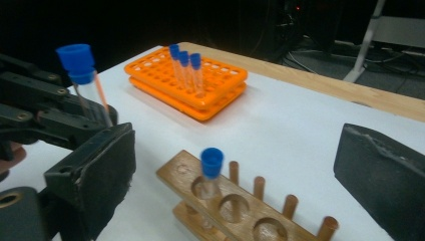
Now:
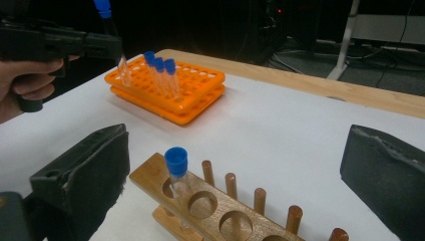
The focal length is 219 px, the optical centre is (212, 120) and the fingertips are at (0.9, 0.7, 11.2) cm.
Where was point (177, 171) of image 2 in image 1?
[211, 172]
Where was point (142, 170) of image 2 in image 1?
[169, 167]
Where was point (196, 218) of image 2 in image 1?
[228, 222]
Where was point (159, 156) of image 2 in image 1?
[185, 153]
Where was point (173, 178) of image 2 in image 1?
[205, 178]
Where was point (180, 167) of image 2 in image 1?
[216, 169]
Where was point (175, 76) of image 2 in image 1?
[200, 72]
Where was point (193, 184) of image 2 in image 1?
[224, 186]
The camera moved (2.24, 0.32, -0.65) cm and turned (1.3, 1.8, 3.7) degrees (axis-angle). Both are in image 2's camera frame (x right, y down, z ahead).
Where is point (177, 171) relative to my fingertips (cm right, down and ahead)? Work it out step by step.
In image 1: (211, 172)
Lens distortion: small
Without the rotation = (211, 172) rotated by (-1.3, -1.8, -3.7) degrees = (208, 177)
Parallax in x = 208 - 177 = 31 px
Pixels from centre = 208 - 212 = -4 px
Depth = (focal length * move right - pixels from centre * move ahead) / parallax = (219 * 2.24 - (-4) * (-0.65)) / 31 = (490.56 - 2.6) / 31 = 487.96 / 31 = 15.7 cm
Right of the camera = (x - centre x) * depth / focal length = (177 - 212) * 15.7 / 219 = -2.5 cm
Down from the camera = (y - centre y) * depth / focal length = (171 - 120) * 15.7 / 219 = 3.7 cm
From the fingertips = (right, down, depth) - fingertips = (-2.5, 3.7, 15.7) - (0.9, 0.7, 11.2) = (-3.4, 3.0, 4.5) cm
Would the fingertips close on that exact spot? no
